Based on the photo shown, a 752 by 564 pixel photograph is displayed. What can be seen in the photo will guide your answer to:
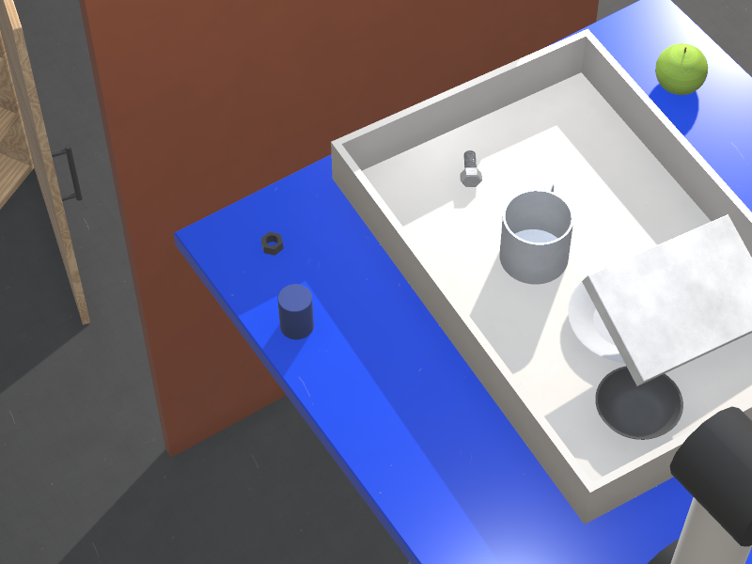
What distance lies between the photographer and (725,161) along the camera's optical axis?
243.4 centimetres

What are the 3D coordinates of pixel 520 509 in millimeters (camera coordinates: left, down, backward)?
(-168, 266, -2125)

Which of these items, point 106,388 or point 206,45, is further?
point 106,388

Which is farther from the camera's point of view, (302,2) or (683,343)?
(302,2)

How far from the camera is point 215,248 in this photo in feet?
7.719

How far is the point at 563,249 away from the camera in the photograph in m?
2.276

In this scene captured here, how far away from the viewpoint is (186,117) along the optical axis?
2443mm

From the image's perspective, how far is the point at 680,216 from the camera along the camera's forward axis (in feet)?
7.793

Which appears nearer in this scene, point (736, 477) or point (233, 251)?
point (736, 477)

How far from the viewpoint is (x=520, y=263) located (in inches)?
90.01

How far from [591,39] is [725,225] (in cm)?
35.8

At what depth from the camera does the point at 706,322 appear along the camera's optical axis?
7.252ft

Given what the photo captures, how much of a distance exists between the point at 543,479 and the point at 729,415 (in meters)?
0.517

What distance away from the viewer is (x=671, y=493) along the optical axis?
7.008 ft

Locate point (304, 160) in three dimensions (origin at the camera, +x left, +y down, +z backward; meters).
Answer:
(0.105, -0.178, -2.666)

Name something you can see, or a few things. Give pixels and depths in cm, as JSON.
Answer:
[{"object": "cylinder", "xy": [295, 311], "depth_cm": 221.9}, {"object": "bolt", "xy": [470, 170], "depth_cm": 239.1}]

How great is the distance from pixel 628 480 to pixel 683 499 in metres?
0.089

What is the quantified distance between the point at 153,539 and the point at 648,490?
107.9cm
